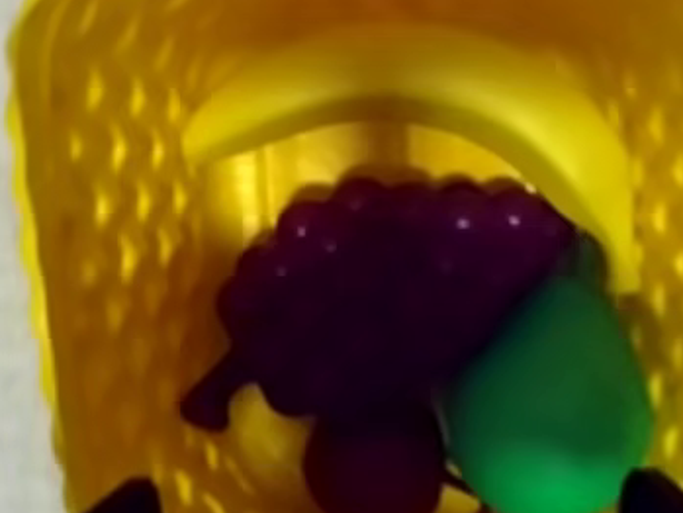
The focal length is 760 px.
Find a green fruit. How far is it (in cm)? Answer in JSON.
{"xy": [546, 404], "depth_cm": 21.4}
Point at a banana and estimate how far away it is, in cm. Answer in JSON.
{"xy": [433, 77], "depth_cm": 22.3}
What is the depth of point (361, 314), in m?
0.213
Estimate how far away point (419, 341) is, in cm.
21.6
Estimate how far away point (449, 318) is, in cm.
21.6
